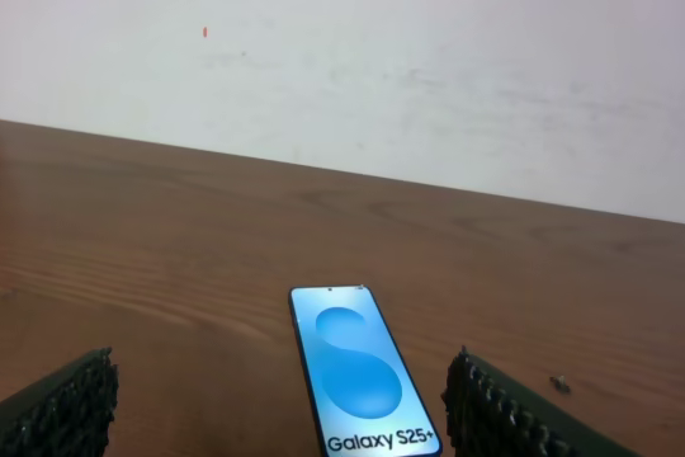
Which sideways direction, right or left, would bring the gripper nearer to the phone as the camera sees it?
right

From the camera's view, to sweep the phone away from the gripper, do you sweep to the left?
no

